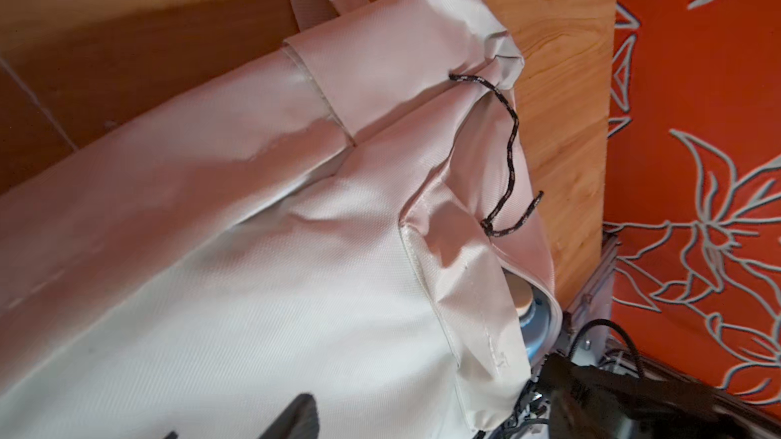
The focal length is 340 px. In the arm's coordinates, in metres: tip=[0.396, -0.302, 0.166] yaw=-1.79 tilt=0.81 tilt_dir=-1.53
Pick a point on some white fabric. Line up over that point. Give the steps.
White fabric: at (252, 254)
Spot straight below the gripper: (290, 296)
Error right in the image: about -0.012 m
Error up in the image: about 0.022 m
Image right, in the arm's axes = (cos(yaw), sin(yaw)) = (cos(-1.79), sin(-1.79)) = (-0.217, -0.976)
Image up, in the arm's axes = (-sin(yaw), cos(yaw)) = (0.976, -0.217)
Move = error right * image right + error up * image up = -0.012 * (-0.217, -0.976) + 0.022 * (0.976, -0.217) = (0.024, 0.007) m
Goal = tip + move = (0.396, -0.302) + (0.024, 0.007) = (0.420, -0.295) m
Distance to move = sqrt(0.024^2 + 0.007^2) = 0.025 m
Lined up before the move (within 0.02 m)? 0.025 >= 0.02, so no
